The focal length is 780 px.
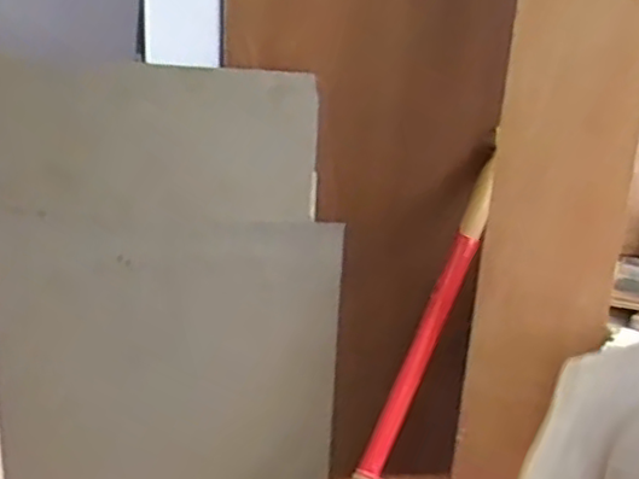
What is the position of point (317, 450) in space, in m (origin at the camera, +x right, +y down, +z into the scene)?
(-0.003, 0.300, 1.120)

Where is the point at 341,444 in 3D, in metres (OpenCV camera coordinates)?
(0.031, 0.286, 1.096)

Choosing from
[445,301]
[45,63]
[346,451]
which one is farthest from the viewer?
[346,451]

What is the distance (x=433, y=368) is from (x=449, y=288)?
168 millimetres

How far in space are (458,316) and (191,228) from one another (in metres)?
0.382

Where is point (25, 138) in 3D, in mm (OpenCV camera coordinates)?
(-334, -116, 915)

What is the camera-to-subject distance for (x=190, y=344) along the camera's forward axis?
41.70 inches

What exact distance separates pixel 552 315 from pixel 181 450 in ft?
1.765

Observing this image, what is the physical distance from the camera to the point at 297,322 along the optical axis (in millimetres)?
1058

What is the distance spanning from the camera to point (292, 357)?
3.528 feet

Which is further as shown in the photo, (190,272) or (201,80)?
(190,272)

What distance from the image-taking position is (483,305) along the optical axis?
3.041ft

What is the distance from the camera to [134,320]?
103.6 cm

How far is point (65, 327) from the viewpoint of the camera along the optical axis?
3.358ft

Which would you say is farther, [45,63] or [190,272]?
[190,272]

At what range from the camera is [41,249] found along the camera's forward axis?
3.204 feet

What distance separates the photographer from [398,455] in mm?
1089

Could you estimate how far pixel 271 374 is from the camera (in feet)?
3.553

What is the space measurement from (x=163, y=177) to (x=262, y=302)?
0.212 m

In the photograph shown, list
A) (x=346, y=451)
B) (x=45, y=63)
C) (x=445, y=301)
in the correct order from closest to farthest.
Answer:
(x=45, y=63)
(x=445, y=301)
(x=346, y=451)

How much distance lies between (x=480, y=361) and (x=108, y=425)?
19.98 inches

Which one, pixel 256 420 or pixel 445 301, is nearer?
pixel 445 301

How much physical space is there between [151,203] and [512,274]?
1.468 feet
